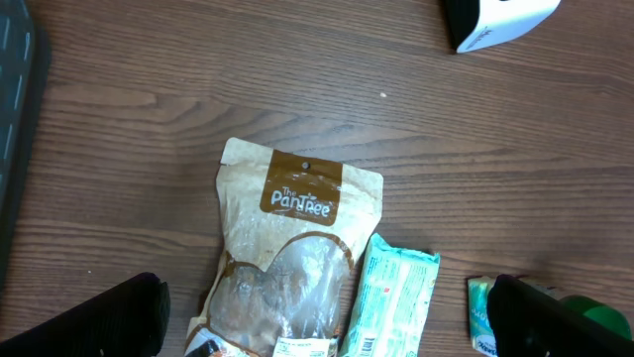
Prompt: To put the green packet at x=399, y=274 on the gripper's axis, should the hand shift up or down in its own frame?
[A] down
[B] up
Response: [A]

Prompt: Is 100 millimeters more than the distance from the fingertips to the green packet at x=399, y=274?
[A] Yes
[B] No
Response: [B]

